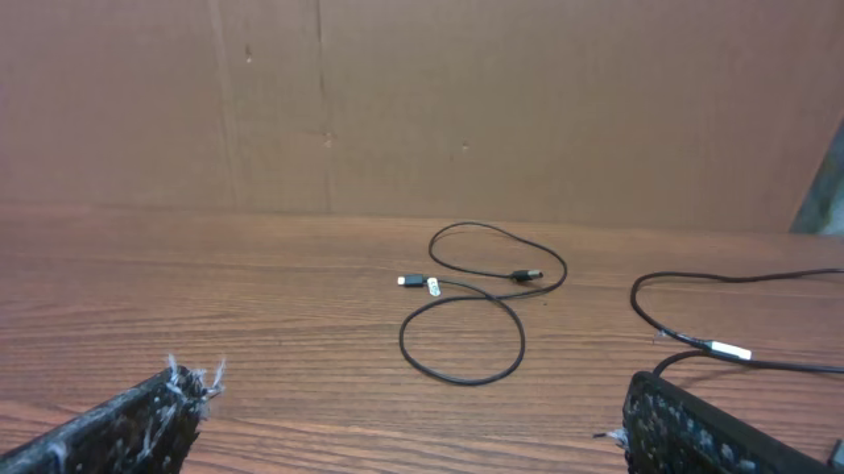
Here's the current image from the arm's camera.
Left or right: where is the connector seen at (x=522, y=275) relative to the jaws?
Answer:
right
Quick check: fingertips to the connector seen at (x=522, y=275), along the approach axis, how far?
Answer:
33.9 centimetres
